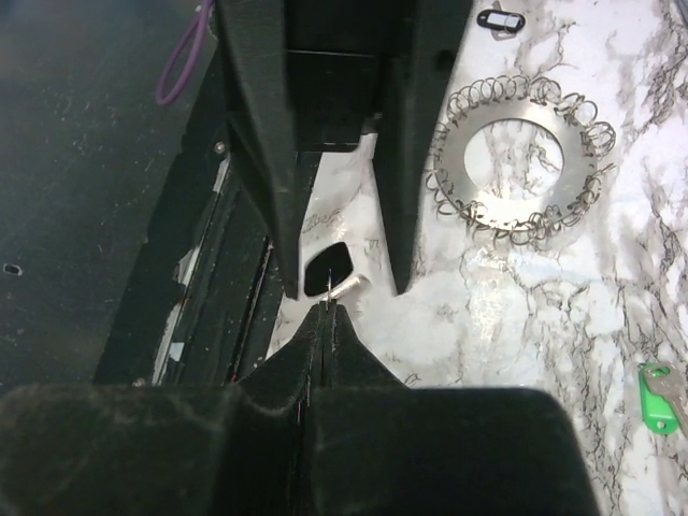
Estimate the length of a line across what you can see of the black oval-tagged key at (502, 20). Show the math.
True size ~ 4.8 cm
Edge pixels: (477, 17), (524, 24)
Apparent size = sqrt((524 - 477)**2 + (24 - 17)**2) = 48 px
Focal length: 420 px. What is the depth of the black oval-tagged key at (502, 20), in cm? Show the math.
Distance = focal length * true size / apparent size = 420 * 4.8 / 48 = 42.0 cm
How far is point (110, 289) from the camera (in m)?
0.40
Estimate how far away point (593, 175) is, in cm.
36.1
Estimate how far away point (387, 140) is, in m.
0.17
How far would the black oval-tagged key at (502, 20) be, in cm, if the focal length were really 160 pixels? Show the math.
Distance = focal length * true size / apparent size = 160 * 4.8 / 48 = 16.0 cm
